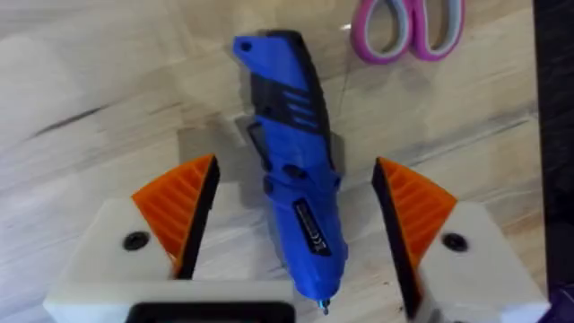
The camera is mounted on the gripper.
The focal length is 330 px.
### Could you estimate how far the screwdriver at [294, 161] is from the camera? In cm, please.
22 cm

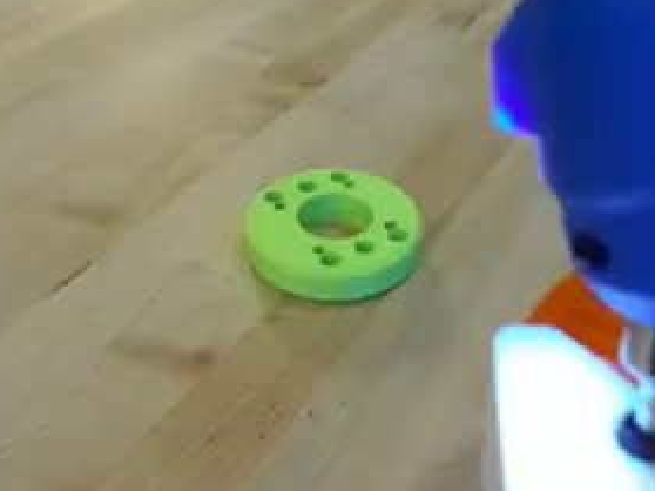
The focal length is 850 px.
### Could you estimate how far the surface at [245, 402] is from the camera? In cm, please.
37 cm

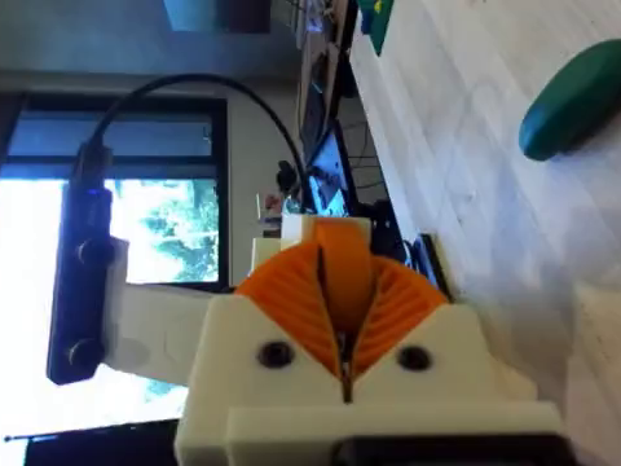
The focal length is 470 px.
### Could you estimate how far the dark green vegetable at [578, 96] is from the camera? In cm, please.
24 cm

